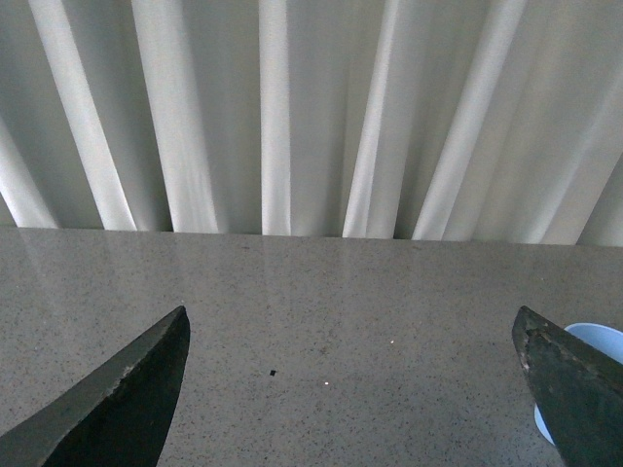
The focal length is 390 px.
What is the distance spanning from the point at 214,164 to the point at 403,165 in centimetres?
28.8

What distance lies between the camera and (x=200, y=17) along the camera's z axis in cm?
48.9

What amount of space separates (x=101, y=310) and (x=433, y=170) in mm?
513

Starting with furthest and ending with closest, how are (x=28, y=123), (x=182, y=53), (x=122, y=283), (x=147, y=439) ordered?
(x=28, y=123) → (x=122, y=283) → (x=182, y=53) → (x=147, y=439)

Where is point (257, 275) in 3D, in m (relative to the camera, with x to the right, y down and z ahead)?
(-0.078, 0.053, 0.568)

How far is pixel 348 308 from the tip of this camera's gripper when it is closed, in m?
0.417

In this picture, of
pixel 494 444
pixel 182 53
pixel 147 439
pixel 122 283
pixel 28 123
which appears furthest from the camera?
pixel 28 123

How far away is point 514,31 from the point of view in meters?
0.460

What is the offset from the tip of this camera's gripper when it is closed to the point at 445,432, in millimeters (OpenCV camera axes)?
(119, 163, 266)

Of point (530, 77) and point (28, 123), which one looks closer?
point (530, 77)

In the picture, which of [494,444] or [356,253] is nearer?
[494,444]

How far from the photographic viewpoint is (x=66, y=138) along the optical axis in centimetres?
59.8

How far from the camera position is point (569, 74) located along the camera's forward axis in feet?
1.713

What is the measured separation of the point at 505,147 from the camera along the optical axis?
58.1 cm

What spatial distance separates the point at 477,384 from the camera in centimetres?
41.4

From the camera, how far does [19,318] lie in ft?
1.585

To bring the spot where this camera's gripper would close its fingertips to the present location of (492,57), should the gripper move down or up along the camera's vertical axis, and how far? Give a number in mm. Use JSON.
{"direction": "up", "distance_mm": 246}

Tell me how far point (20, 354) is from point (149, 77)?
37.6 centimetres

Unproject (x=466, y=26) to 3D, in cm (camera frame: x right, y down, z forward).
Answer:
(20.3, -27.7, 50.2)

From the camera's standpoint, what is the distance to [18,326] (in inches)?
18.58

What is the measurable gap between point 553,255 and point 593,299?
0.107 metres

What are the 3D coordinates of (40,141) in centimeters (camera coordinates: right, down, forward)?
(-42.6, -15.4, 60.5)

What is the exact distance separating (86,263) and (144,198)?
13.5cm

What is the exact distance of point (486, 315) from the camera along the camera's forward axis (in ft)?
1.658

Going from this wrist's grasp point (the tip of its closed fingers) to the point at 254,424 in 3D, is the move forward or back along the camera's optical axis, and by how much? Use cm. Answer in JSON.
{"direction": "forward", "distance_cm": 26.9}

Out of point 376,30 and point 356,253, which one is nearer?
point 376,30

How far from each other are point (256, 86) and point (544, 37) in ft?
1.261
